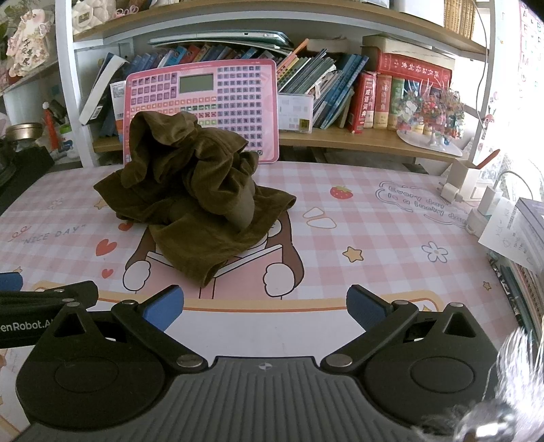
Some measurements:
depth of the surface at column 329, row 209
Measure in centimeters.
35.7 centimeters
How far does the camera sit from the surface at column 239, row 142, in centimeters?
30.7 centimeters
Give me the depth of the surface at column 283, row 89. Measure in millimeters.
473 millimeters
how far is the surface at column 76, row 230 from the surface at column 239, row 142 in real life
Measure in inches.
11.2 inches
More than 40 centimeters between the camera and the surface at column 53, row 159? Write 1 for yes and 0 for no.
1
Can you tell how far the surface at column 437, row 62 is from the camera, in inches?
15.0 inches
